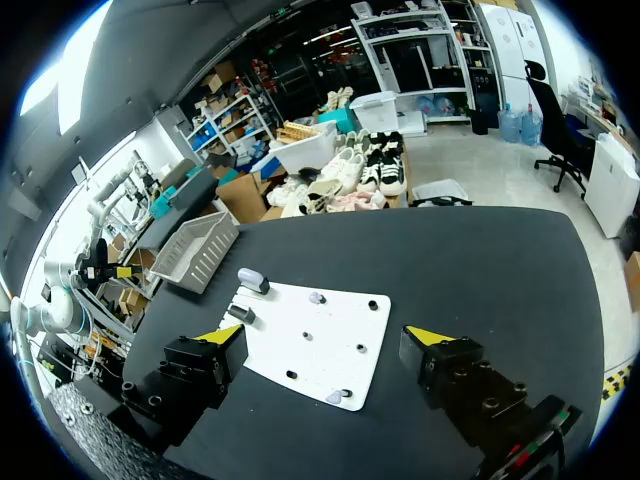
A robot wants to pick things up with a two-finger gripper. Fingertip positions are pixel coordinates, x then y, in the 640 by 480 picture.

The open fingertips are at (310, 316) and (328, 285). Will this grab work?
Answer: Yes

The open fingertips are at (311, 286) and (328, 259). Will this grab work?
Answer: No

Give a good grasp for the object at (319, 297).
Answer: [[304, 314], [332, 286]]

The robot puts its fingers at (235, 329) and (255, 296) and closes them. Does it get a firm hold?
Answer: No

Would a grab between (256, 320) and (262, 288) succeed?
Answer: No

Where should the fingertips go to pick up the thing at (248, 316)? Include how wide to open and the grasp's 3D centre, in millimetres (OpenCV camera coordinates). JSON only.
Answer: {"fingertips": [[245, 336], [264, 302]], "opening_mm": 70, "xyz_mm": [-118, 115, 330]}

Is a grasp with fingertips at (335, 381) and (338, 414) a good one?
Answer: Yes

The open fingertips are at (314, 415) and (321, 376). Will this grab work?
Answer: No

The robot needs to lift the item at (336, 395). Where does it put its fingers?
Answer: [[337, 382], [337, 412]]

